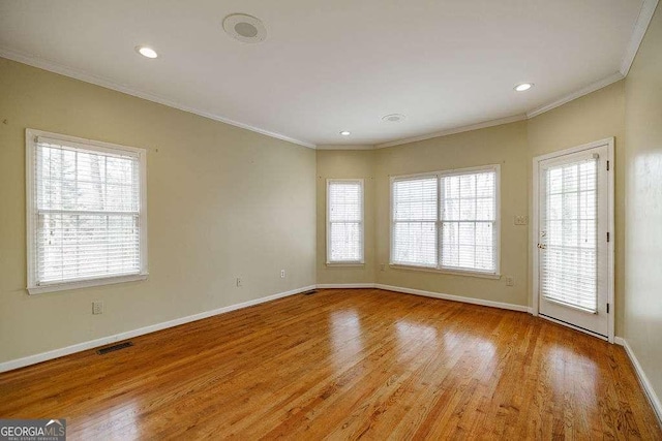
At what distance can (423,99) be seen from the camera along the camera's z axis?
11.7 feet

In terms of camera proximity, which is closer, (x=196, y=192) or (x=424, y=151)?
(x=196, y=192)

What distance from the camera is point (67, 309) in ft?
9.30

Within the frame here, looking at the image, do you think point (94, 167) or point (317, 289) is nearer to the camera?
point (94, 167)

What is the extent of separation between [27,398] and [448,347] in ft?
11.3

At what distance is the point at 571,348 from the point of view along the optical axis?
115 inches

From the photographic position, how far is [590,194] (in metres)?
3.24

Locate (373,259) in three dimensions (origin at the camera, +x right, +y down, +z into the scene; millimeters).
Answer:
(815, 746, 5641)

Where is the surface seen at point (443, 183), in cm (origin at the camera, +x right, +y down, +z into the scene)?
(183, -61, 485)

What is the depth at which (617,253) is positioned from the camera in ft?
9.86

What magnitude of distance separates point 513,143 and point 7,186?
561cm

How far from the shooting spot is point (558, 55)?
103 inches

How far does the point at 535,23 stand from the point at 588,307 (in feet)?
9.59

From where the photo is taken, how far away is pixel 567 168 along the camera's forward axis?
3484 millimetres

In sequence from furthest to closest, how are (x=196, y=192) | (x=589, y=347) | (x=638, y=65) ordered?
(x=196, y=192), (x=589, y=347), (x=638, y=65)

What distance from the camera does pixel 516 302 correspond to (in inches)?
163

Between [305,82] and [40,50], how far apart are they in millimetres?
2269

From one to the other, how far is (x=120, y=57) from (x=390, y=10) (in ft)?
7.71

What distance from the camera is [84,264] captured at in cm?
293

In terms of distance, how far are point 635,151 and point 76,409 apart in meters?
4.78

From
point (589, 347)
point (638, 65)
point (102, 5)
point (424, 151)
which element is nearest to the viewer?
point (102, 5)

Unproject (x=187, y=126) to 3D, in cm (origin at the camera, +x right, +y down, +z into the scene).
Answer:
(-181, -119, 376)

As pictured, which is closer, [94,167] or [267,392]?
[267,392]
